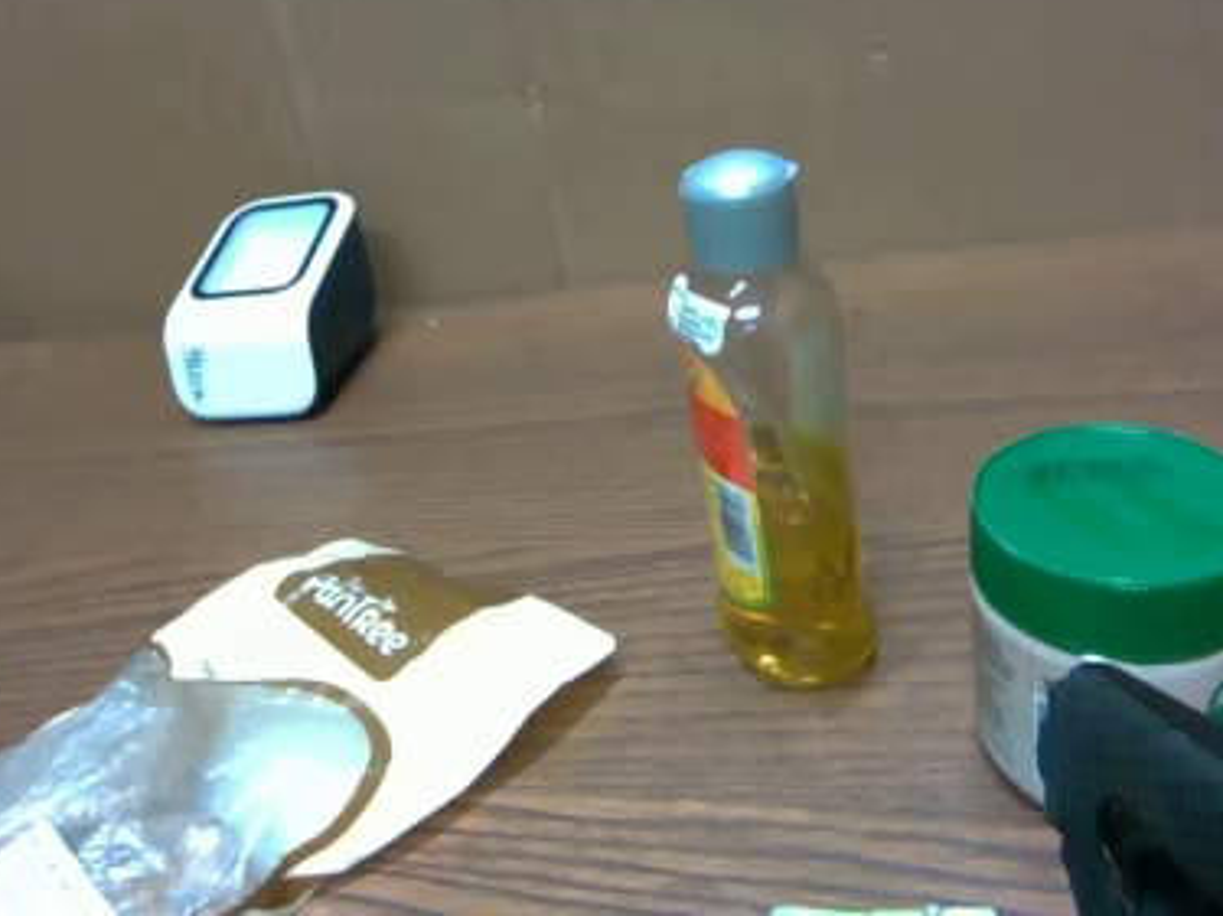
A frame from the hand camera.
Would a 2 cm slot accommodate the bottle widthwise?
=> No
